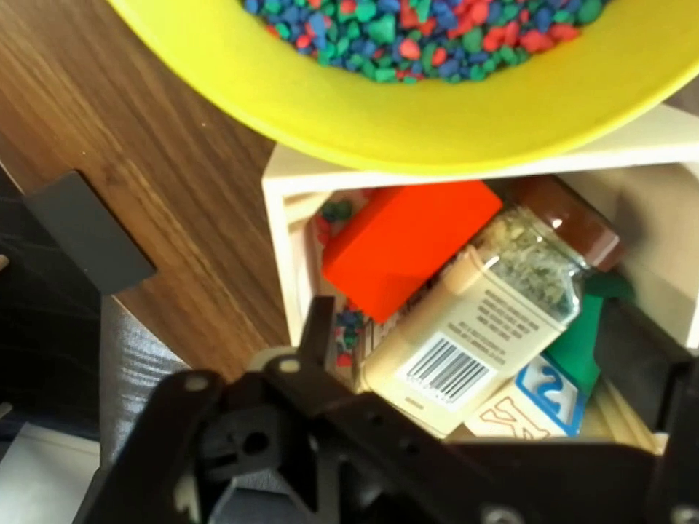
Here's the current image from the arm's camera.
Query: How far does the spot at <54, 181> lie from the point of view of this shot? I need it in centimetres. Tell me briefly.
Result: Maybe 20.6 centimetres.
Query: Can you tell if the spot at <543, 254> is closer to the camera than the spot at <271, 60>? Yes or no?
Result: No
Query: The spot at <419, 415> is how far from the spot at <656, 180>? I need it in centimetres. Tell me briefly.
Result: About 11.7 centimetres.
Query: What's the distance to the spot at <419, 415> from the camera position? I need it in centimetres. Tell me briefly.
Result: Roughly 19.6 centimetres from the viewpoint.
Query: Which is farther away in this picture, the spot at <656, 180> or the spot at <615, 499>? Tell me briefly.
Result: The spot at <656, 180>, I'd say.
Query: The spot at <619, 206> closer than 30 centimetres to the lens? Yes or no?
Result: Yes
Query: Any idea how far the spot at <543, 254> is from the spot at <615, 499>? I need it in centimetres. Tell me briefly.
Result: About 10.2 centimetres, straight-line.
